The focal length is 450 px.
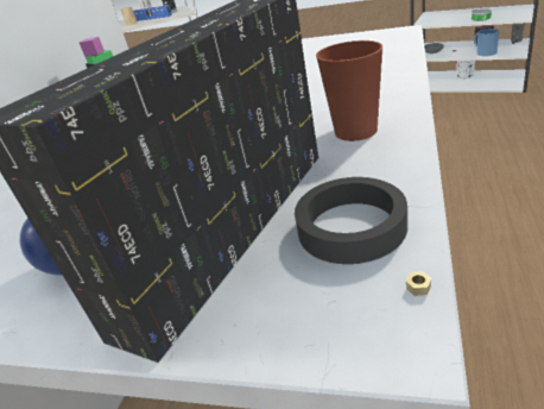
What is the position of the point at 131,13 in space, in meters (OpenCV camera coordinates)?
(-0.633, -0.860, 2.053)

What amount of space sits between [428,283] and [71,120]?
25.3cm

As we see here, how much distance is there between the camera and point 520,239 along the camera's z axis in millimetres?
1254

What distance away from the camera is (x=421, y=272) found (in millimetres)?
330

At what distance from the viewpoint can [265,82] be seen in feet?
1.308

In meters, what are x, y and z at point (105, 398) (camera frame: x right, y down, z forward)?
(-0.372, 0.434, 1.013)

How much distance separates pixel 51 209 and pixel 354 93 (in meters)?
0.352

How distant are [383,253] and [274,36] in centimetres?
21.5

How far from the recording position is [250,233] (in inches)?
16.00

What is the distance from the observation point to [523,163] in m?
1.567

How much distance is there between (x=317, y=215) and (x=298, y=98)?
125 millimetres

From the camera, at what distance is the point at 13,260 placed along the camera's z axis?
18.26 inches

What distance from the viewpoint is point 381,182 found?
0.413 metres

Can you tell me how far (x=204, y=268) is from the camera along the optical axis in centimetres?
35.2

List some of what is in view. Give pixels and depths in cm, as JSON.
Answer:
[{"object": "cup", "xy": [352, 87], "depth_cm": 49.9}, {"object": "box", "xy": [163, 164], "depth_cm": 29.9}, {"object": "nut", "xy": [418, 288], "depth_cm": 31.9}]

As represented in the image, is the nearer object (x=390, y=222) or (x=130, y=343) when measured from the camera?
(x=130, y=343)
